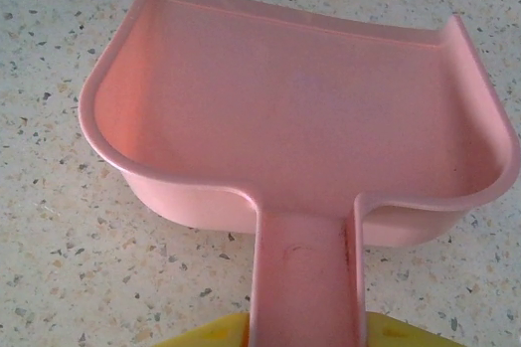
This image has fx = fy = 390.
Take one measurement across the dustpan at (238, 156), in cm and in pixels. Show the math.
Physical span ~ 10.5 cm
Edges: (93, 70), (390, 246)
Apparent span = sqrt((390 - 93)**2 + (246 - 70)**2) = 345 px
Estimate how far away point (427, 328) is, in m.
0.150
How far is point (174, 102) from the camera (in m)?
0.151
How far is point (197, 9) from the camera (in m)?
0.170
